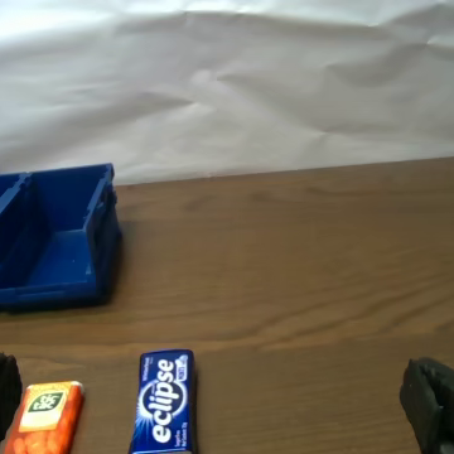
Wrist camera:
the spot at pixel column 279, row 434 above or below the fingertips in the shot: below
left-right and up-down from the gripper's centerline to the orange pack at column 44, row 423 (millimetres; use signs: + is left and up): [+110, -156]
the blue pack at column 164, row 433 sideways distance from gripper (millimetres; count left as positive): +31
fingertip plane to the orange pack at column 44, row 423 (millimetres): 96
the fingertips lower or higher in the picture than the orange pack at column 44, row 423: higher
